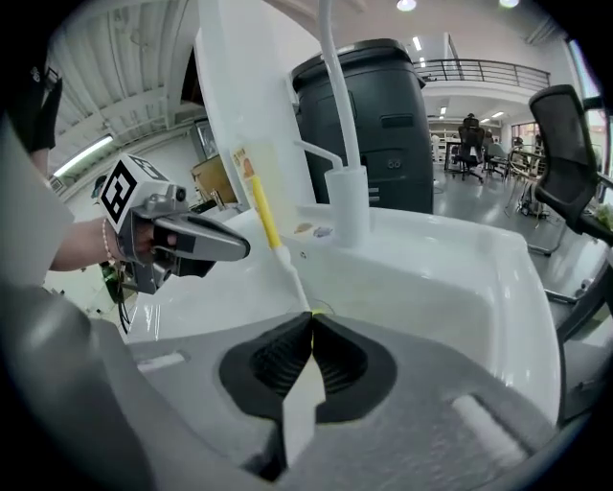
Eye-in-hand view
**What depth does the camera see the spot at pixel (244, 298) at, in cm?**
31.5 centimeters

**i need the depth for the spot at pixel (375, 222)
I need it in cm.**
23.7 centimeters

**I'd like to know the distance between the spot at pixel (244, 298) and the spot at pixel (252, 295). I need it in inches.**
0.8 inches

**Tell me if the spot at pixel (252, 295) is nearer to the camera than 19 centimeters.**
No

